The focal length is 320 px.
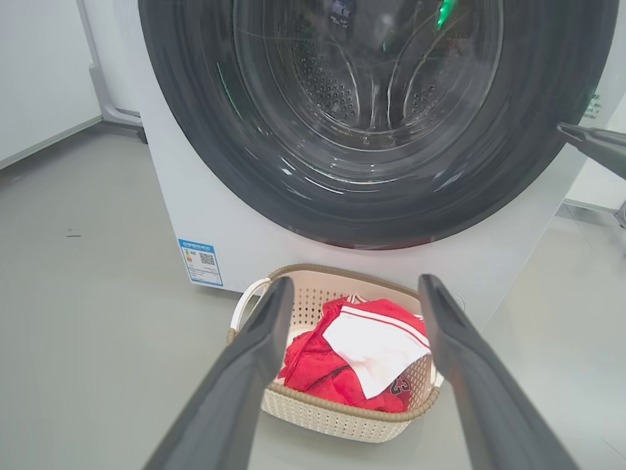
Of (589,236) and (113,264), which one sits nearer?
(113,264)

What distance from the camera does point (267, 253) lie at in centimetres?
49.9

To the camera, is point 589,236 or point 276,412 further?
point 589,236

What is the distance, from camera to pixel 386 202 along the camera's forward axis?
38.9cm

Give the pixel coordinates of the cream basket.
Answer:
(338, 418)

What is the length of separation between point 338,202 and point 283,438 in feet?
1.00

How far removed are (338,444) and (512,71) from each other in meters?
0.47

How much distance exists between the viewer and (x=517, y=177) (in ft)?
1.04

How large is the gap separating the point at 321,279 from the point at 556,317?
0.54 m

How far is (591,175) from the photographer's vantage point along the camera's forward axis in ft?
2.77

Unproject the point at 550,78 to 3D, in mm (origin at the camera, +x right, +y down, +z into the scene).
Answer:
(220, -147, 273)

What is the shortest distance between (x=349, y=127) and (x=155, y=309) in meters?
0.38

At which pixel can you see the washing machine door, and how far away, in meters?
[364, 189], 0.396 meters

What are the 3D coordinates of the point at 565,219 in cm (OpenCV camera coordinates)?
(80.7, -5.4, 92.4)

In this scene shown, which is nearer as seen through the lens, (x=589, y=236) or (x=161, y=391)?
(x=161, y=391)

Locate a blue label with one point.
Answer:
(199, 261)

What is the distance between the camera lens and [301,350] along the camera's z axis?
0.41 meters

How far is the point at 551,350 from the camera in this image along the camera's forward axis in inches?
21.47

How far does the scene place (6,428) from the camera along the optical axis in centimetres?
35.1

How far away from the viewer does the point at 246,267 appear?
1.695 feet
